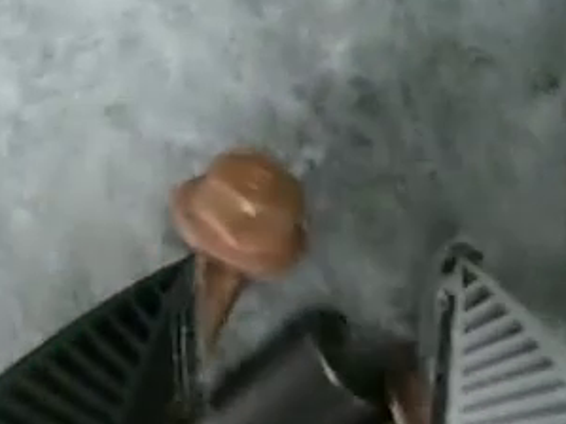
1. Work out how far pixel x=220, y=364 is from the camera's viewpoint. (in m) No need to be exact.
0.16 m.
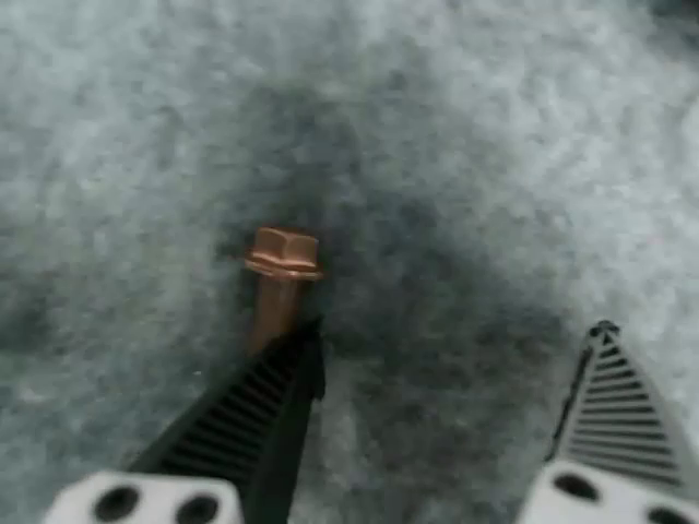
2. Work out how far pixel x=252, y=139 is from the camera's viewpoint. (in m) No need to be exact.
0.12 m.
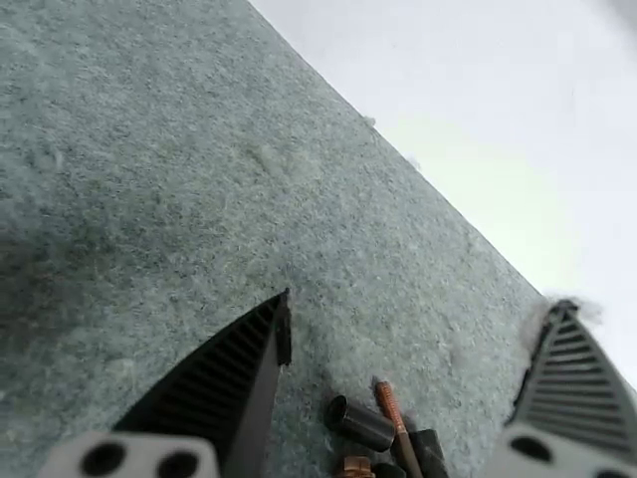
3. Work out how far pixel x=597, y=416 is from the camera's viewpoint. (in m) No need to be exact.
0.08 m.
